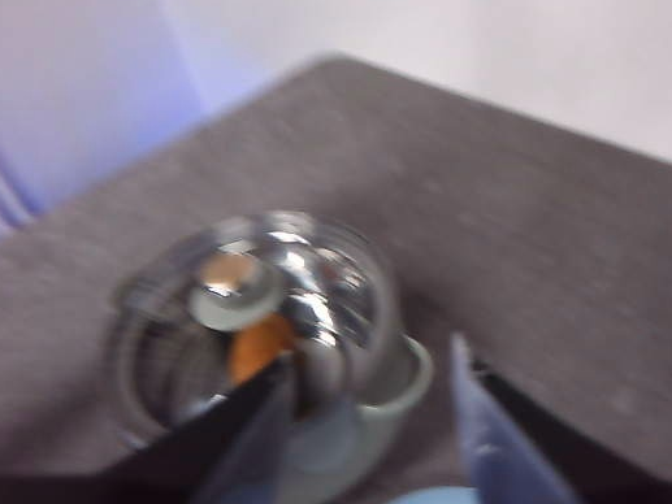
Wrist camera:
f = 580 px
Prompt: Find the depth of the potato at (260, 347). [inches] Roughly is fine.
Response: 20

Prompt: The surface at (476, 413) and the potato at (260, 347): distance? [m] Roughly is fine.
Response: 0.40

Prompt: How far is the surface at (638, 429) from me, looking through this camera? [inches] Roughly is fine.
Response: 19

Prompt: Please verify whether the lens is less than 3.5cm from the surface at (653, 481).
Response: no

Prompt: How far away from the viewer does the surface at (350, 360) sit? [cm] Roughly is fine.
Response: 56

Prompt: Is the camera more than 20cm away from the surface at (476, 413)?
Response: no

